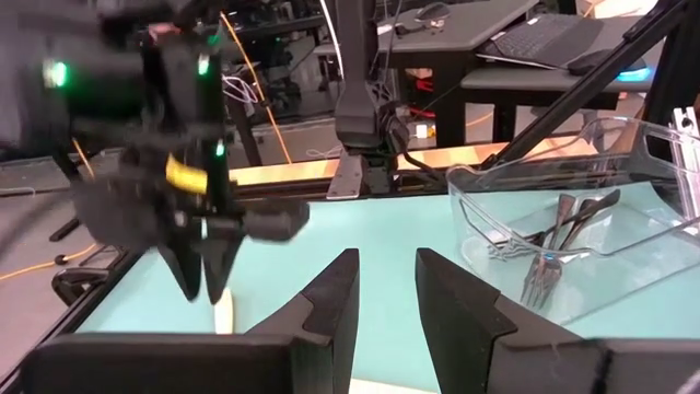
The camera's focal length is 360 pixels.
Q1. the depth at the surface at 418,53 in cm? Digits only.
A1. 80.8

Q2. the depth at the surface at 520,70 in cm? Digits only.
A2. 76.9

Q3. the depth at the surface at 123,275 in cm? Digits only.
A3. 49.5

Q4. the depth at the surface at 268,84 in cm? Digits only.
A4. 347.2

Q5. the depth at the surface at 139,285 in cm? Digits only.
A5. 47.5

Q6. the depth at the surface at 288,25 in cm? Digits only.
A6. 325.9

